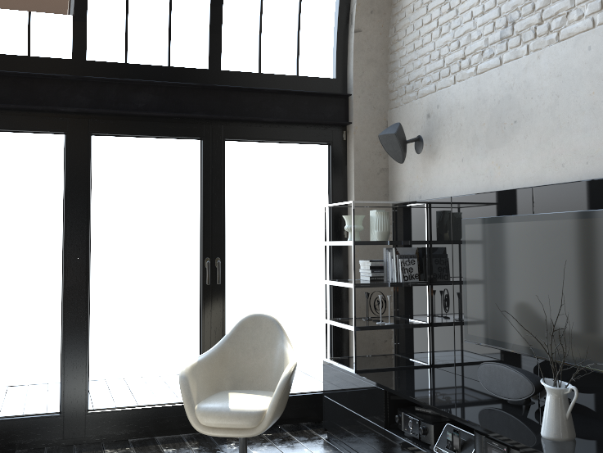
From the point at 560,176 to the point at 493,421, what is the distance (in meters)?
1.36

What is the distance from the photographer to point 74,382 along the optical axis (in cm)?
526

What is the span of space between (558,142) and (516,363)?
4.18 ft

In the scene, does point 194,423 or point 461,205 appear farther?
point 461,205

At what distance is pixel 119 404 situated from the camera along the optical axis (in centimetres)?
658

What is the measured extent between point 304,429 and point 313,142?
7.39 feet

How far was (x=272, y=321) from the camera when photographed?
5.02 meters

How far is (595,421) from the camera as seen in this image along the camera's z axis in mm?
3514

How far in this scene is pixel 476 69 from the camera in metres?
4.72

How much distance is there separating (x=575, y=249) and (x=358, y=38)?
295 centimetres

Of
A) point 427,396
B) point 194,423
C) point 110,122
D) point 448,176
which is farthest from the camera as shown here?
point 110,122

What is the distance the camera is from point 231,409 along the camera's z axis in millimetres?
4370

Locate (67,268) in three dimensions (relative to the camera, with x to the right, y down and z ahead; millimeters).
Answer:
(-1687, 299, 5259)

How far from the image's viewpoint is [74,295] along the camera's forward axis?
5.27 m

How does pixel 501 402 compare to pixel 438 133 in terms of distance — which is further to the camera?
pixel 438 133

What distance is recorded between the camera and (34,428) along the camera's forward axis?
16.9ft

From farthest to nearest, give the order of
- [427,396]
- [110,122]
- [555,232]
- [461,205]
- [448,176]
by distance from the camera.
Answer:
1. [110,122]
2. [448,176]
3. [461,205]
4. [427,396]
5. [555,232]

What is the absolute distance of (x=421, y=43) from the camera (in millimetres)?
5408

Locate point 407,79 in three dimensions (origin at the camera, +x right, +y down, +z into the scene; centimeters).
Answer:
(83, -116, 564)

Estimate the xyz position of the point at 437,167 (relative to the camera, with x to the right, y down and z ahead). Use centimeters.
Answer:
(98, -43, 520)

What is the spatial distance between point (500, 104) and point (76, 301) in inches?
128

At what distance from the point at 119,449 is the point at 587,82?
152 inches

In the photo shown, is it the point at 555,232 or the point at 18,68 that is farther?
the point at 18,68
